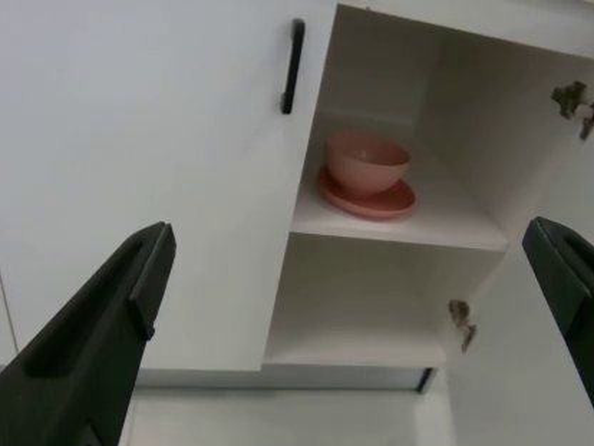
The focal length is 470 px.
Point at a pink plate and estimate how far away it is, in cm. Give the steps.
Location: (392, 202)
Edges: (318, 188), (413, 204)
Apparent size = sqrt((413 - 318)**2 + (204 - 188)**2) = 96 px
Actual size ~ 15.2 cm
Depth = focal length * actual size / apparent size = 470 * 15.2 / 96 = 74.4 cm
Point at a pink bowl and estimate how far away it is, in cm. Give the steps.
Location: (363, 172)
Edges: (327, 164), (408, 164)
Apparent size = 408 - 327 = 81 px
Actual size ~ 13.1 cm
Depth = focal length * actual size / apparent size = 470 * 13.1 / 81 = 76.0 cm
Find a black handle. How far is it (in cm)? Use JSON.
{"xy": [296, 22], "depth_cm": 49.2}
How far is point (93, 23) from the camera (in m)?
0.471
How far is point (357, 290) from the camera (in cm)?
97.9
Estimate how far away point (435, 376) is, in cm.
94.5
